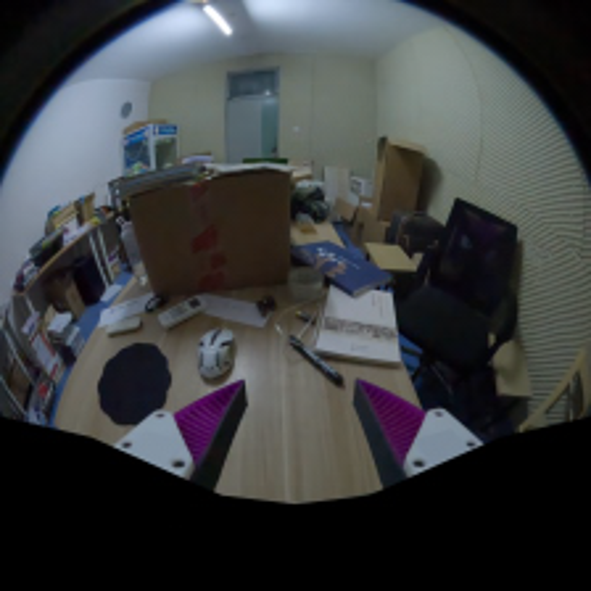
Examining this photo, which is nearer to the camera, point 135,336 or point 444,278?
point 135,336

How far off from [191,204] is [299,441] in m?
0.533

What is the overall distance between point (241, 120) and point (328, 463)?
404.6 cm

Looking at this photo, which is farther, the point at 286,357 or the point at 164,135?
the point at 164,135

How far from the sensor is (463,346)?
2.609 feet

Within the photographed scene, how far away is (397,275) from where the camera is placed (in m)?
1.393

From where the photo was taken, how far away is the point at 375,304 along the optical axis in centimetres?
55.6

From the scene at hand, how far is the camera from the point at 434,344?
2.709ft

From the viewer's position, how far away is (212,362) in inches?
15.20

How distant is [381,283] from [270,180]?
423 mm

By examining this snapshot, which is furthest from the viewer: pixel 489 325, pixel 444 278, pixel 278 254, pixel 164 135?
pixel 164 135

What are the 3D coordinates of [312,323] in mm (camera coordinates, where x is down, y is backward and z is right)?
(64, -524, 38)

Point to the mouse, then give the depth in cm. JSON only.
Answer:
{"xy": [215, 352], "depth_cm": 39.7}

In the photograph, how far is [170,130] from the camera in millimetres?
2538

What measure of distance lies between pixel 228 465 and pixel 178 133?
4361 millimetres

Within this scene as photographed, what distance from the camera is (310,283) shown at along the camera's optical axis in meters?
0.615

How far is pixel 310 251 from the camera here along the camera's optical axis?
764mm

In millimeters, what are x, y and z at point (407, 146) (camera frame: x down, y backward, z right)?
(-1241, -1456, 933)

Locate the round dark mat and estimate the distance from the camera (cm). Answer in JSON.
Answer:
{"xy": [133, 383], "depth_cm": 35.7}

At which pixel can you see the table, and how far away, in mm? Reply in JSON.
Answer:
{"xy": [278, 436], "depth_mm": 308}

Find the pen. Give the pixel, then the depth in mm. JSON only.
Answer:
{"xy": [315, 357], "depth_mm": 423}
